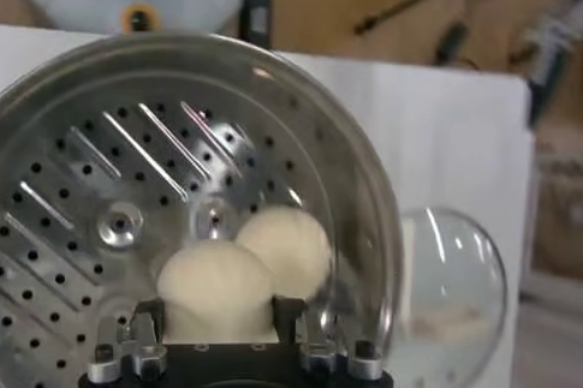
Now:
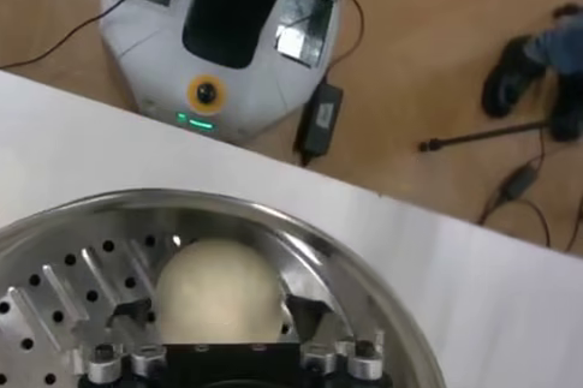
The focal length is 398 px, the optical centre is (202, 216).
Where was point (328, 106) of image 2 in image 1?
[261, 11]
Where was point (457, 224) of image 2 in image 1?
[389, 66]
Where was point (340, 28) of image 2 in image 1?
out of view
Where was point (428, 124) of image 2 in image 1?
[359, 5]
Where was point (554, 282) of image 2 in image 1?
[480, 101]
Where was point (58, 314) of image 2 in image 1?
[64, 190]
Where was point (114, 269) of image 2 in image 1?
[99, 142]
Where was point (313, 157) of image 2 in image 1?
hidden
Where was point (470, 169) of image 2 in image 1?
[407, 40]
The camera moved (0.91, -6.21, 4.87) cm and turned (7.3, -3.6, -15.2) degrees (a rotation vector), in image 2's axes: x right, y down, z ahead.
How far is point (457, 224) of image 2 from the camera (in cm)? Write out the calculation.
Same point in image 1: (389, 66)
Lens distortion: small
Corrected for the turn = (389, 66) rotated by (-7.3, 3.6, 15.2) degrees = (441, 174)
Parallax in y = 174 - 224 = -50 px
Pixels from centre = 174 - 216 = -42 px
Depth = (focal length × move down - pixels from centre × move ahead) / parallax = (398 × (-6.21) - (-42) × 4.87) / (-50) = (-2471.58 - (-204.54)) / (-50) = -2267.04 / (-50) = 45.3 cm
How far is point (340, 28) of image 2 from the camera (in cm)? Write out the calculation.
Same point in image 1: out of view, so can't triangulate
Depth ≈ 119.9 cm
